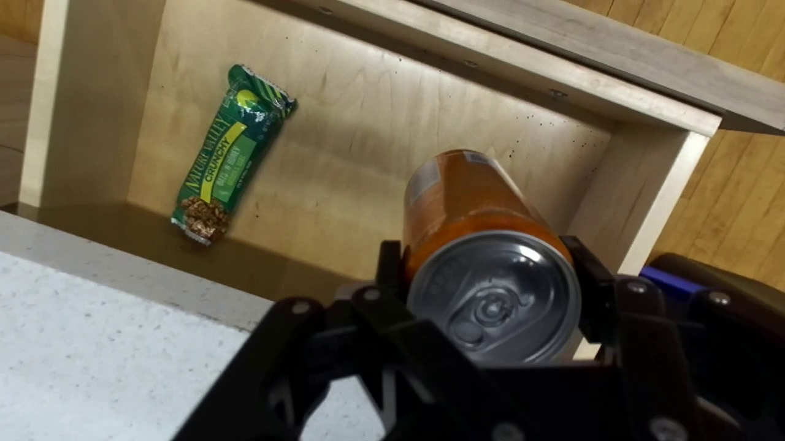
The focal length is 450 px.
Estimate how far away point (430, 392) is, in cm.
8.2
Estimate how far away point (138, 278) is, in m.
0.217
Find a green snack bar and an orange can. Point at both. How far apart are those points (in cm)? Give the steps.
Green snack bar: pixel (230, 160), depth ~ 32.8 cm
Orange can: pixel (479, 257), depth ~ 13.9 cm
Gap across the image ~ 15.6 cm
Depth gap = 32.8 - 13.9 = 18.9 cm
Distance = sqrt(gap across the image**2 + depth gap**2) = sqrt(15.6**2 + 18.9**2) = 24.5 cm
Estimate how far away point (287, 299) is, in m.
0.120
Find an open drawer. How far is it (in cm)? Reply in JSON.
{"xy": [343, 160], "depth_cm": 34.8}
